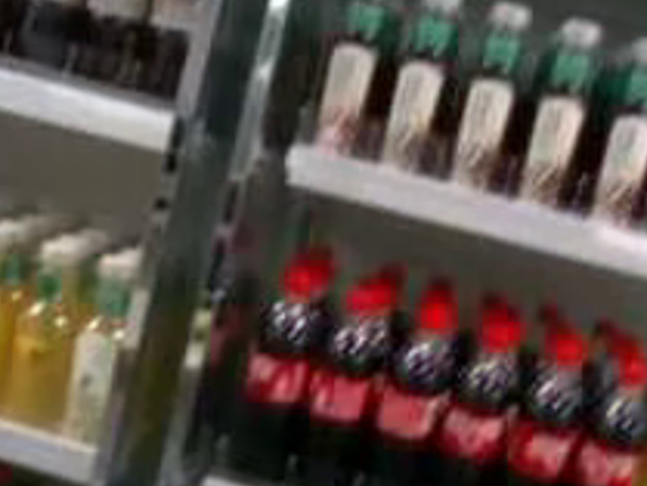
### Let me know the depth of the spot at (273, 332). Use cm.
105.6 centimeters

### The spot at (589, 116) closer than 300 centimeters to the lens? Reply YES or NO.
YES

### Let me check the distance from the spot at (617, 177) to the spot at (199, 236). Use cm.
42.5 centimeters

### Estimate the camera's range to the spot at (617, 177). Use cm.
105.0 centimeters

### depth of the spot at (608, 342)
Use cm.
114.8 centimeters

